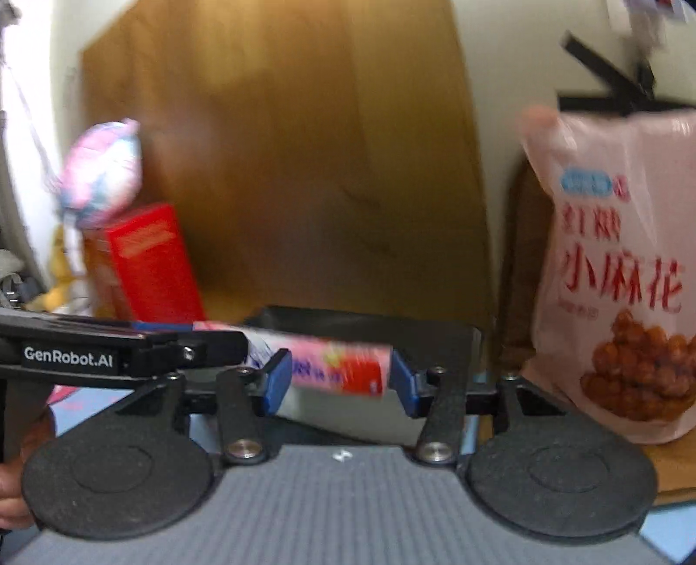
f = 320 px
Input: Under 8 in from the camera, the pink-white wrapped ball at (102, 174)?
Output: No
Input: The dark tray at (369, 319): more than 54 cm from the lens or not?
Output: No
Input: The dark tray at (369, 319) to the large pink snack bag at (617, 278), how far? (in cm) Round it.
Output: Approx. 20 cm
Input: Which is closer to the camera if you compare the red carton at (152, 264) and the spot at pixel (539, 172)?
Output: The spot at pixel (539, 172)
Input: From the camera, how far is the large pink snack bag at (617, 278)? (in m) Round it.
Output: Approx. 0.15 m
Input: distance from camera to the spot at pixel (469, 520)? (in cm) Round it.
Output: Approx. 4 cm
